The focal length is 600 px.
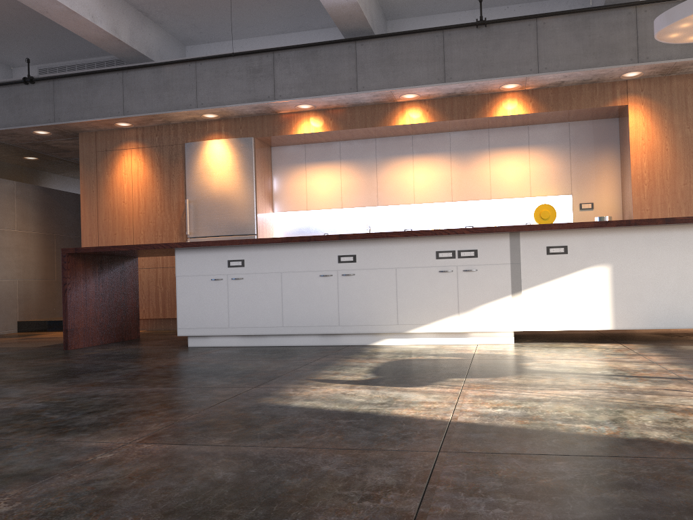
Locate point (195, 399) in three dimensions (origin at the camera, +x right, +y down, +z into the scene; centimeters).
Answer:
(-86, 62, 292)

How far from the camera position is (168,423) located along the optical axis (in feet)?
7.95

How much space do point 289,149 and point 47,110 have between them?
3.12 m

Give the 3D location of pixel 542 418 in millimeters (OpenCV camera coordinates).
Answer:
(656, 558, 2305)

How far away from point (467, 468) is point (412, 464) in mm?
164

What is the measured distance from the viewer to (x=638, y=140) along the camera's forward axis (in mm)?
6672

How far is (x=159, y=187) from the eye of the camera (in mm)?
7924

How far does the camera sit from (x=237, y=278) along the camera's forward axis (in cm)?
539

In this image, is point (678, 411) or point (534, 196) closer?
point (678, 411)

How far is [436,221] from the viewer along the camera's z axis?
7933 mm

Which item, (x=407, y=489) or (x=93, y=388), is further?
(x=93, y=388)

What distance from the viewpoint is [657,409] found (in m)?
2.39

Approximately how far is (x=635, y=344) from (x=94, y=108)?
269 inches

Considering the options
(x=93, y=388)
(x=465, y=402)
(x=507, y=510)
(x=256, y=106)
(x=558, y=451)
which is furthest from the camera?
(x=256, y=106)

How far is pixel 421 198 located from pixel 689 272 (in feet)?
12.3

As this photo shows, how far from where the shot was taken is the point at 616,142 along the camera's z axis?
23.8 feet

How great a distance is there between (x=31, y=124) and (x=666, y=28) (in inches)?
293

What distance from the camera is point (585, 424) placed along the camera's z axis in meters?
2.18

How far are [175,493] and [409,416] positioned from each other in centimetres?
105

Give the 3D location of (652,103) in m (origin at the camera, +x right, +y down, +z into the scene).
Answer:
(3.11, -1.88, 6.64)

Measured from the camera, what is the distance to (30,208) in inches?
344

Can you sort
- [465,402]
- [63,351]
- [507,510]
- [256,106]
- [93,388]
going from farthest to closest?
[256,106] > [63,351] > [93,388] > [465,402] > [507,510]
